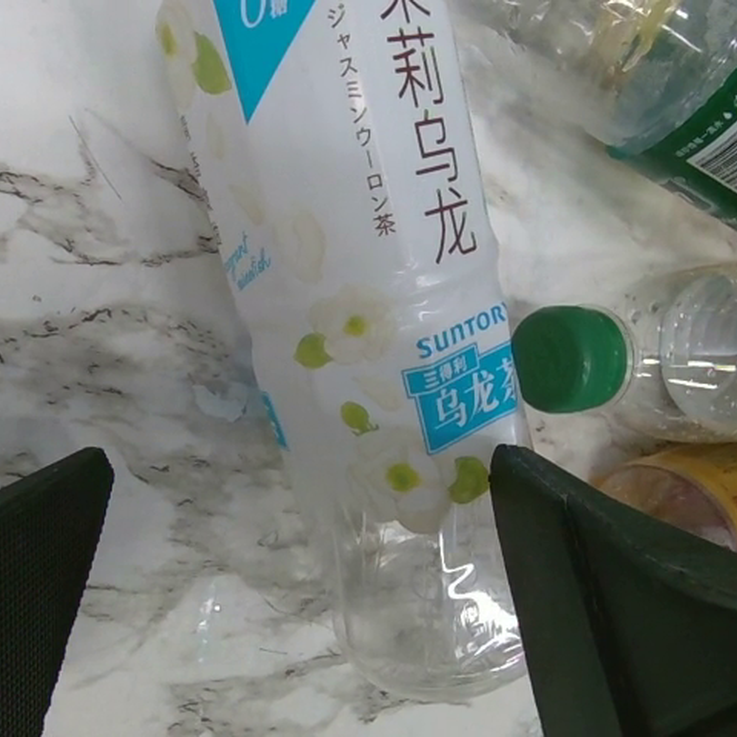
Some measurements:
To bring the bottle near (x=733, y=356) to the middle of the view, should the image content be dragged right or left?

Left.

Scanning the image from right to left, would you reach the green cap near (x=570, y=341) after or before the gripper?

Before.

From the camera's angle, does the bottle near (x=733, y=356) head right if it's pushed at the green cap near (x=570, y=341)?

No.

